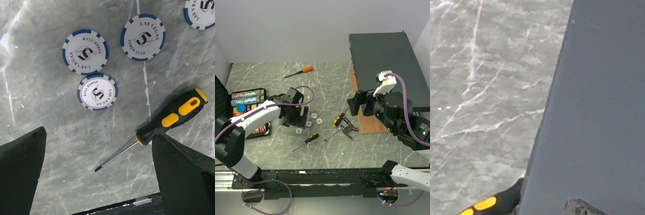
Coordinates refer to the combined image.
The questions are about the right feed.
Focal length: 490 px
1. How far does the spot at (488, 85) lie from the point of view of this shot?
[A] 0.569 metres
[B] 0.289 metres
[A]
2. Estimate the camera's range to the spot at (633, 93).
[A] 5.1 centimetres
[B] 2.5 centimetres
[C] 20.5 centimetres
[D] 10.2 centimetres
[C]
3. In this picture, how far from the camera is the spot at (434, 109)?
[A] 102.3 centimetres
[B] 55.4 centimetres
[B]
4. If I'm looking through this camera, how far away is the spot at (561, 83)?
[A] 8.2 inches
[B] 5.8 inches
[A]
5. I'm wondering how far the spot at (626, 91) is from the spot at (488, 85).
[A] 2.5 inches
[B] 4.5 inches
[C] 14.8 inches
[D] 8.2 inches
[C]
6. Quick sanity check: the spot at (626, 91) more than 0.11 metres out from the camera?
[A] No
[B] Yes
[B]
